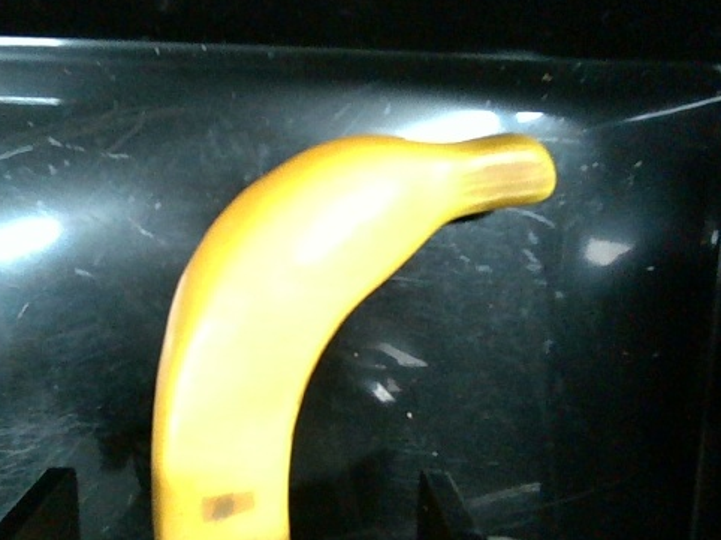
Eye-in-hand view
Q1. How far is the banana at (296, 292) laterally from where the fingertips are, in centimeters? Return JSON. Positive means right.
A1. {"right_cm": 1.3}

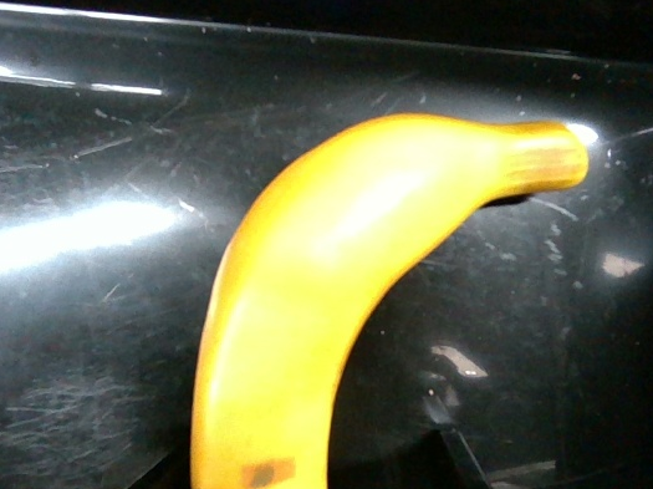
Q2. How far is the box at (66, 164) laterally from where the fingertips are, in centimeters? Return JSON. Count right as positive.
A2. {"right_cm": -7.1}

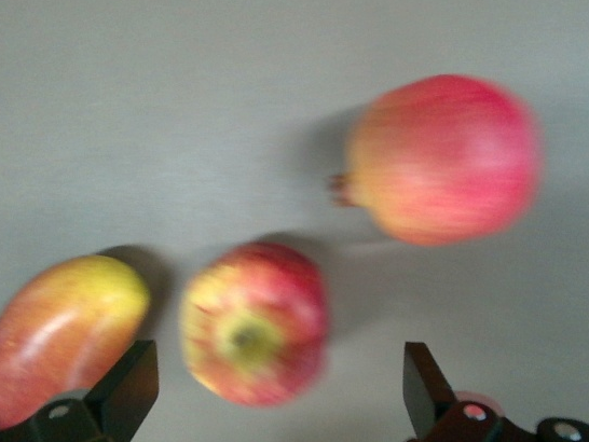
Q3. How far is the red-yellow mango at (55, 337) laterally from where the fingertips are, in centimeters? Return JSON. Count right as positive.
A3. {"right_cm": -10.7}

